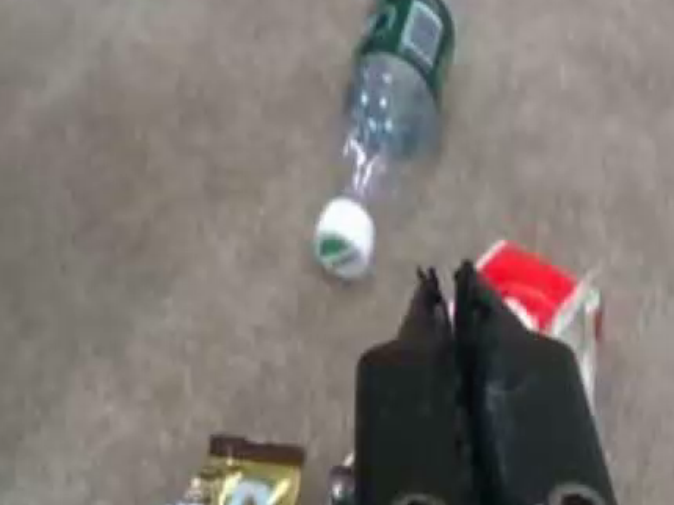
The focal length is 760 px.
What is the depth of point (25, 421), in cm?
37.8
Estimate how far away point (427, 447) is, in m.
0.106
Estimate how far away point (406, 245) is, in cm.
45.4
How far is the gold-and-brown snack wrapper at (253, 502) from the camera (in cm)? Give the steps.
Real size ≈ 3.8 cm
Edge pixels: (217, 502), (297, 502)
Size in the image = 297 - 217 = 80 px
Distance from the camera = focal length · real size / size in the image = 760 · 3.8 / 80 = 36.1 cm
